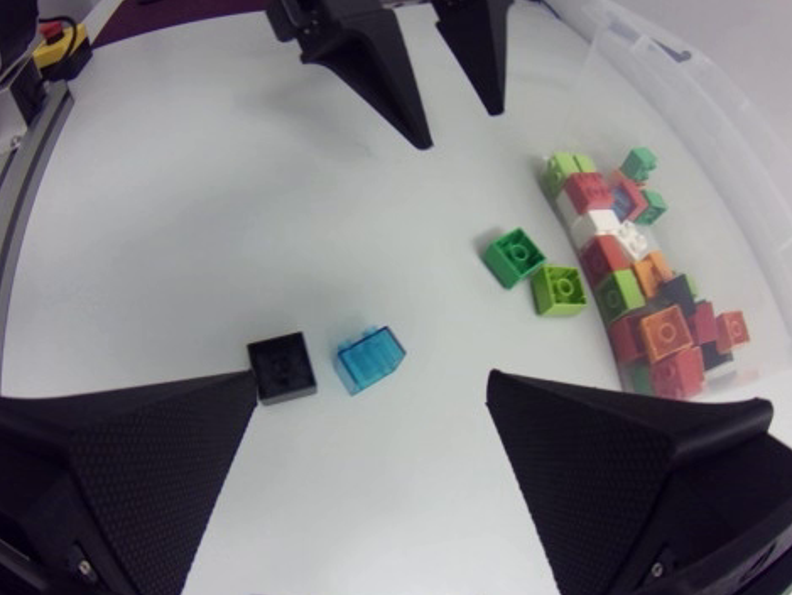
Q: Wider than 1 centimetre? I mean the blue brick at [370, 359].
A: Yes.
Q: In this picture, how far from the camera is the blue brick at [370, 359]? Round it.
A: Approximately 20 centimetres.
